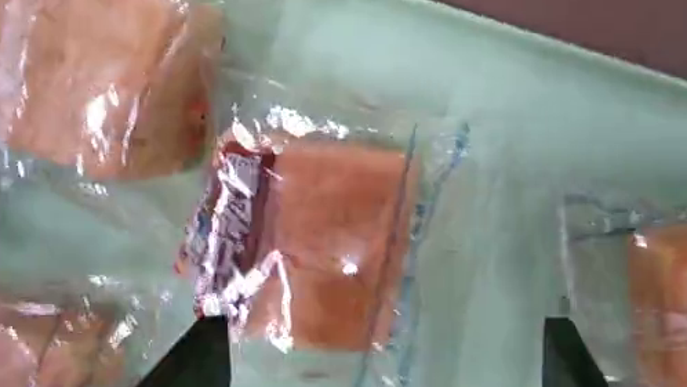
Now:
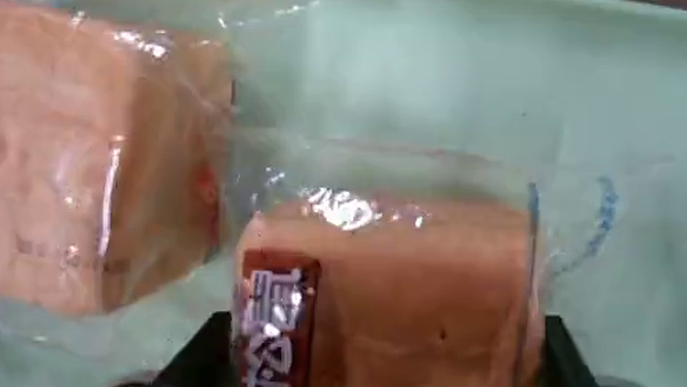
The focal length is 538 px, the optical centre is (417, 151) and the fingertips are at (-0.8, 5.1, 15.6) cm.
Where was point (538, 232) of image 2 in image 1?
[416, 159]
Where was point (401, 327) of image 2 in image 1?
[320, 203]
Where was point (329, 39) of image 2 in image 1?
[296, 16]
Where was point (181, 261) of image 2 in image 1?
[168, 164]
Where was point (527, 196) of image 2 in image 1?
[411, 132]
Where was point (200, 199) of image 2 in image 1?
[189, 121]
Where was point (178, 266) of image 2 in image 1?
[166, 166]
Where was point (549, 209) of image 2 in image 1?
[424, 142]
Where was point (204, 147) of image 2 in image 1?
[199, 79]
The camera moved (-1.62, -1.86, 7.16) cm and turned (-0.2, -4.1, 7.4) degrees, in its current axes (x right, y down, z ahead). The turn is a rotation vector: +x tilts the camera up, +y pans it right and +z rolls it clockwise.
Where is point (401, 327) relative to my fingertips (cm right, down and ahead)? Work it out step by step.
Same point in image 1: (320, 203)
Lens distortion: small
Corrected for the turn = (320, 203) rotated by (0.2, 4.1, -7.4) degrees = (367, 210)
Shift in y = 210 - 327 = -117 px
Pixels from centre = 210 - 151 = 59 px
Depth = (focal length * move down - pixels from centre * move ahead) / shift = (538 * (-1.86) - 59 * 7.16) / (-117) = (-1000.68 - 422.44) / (-117) = -1423.12 / (-117) = 12.2 cm
Right of the camera = (x - centre x) * depth / focal length = (401 - 417) * 12.2 / 538 = -0.4 cm
Down from the camera = (y - centre y) * depth / focal length = (327 - 151) * 12.2 / 538 = 4.0 cm
From the fingertips = (right, down, depth) - fingertips = (-0.4, 4.0, 12.2) - (-0.8, 5.1, 15.6) = (0.4, -1.1, -3.4) cm
Is that point where the fingertips would close? maybe
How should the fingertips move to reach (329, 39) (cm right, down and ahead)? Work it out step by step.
Same point in image 1: (296, 16)
Lens distortion: small
Corrected for the turn = (296, 16) rotated by (0.2, 4.1, -7.4) degrees = (320, 30)
Shift in x = 320 - 329 = -9 px, too small to triangulate
Estimated depth ≈ 16.1 cm
Right of the camera = (x - centre x) * depth / focal length = (329 - 417) * 16.1 / 538 = -2.6 cm
Down from the camera = (y - centre y) * depth / focal length = (39 - 151) * 16.1 / 538 = -3.4 cm
From the fingertips = (right, down, depth) - fingertips = (-2.6, -3.4, 16.1) - (-0.8, 5.1, 15.6) = (-1.8, -8.5, 0.5) cm
Is that point where the fingertips would close? no
